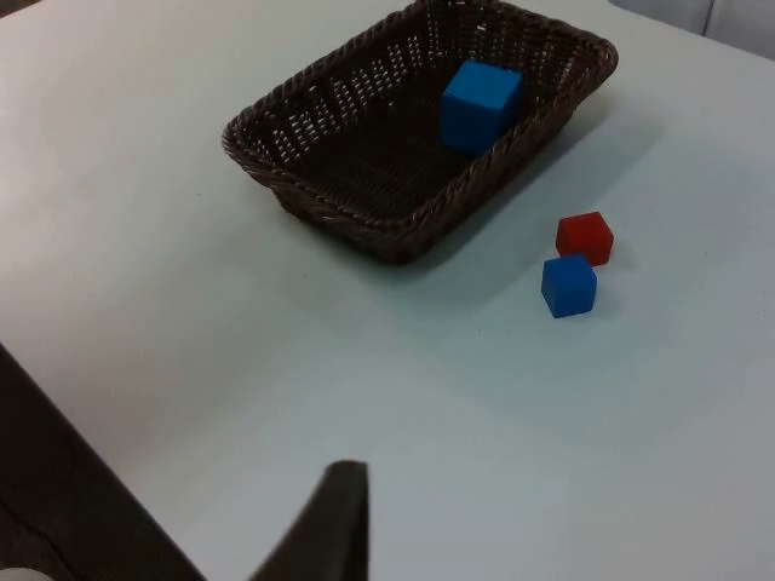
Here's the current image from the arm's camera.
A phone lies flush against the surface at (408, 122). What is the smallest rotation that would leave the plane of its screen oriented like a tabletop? 0 degrees
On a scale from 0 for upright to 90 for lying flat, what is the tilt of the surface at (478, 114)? 1 degree
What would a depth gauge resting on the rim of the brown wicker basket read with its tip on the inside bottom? 6.0 centimetres
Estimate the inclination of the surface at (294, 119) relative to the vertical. 20 degrees
